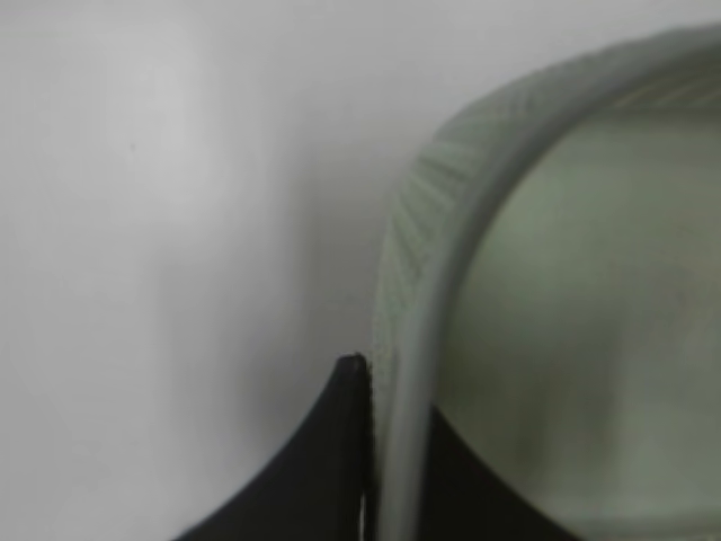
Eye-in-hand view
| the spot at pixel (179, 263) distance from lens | 8.2 inches. |
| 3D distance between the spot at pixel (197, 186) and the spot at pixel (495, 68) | 4.8 inches. |
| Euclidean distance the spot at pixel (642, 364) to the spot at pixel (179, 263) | 6.9 inches. |
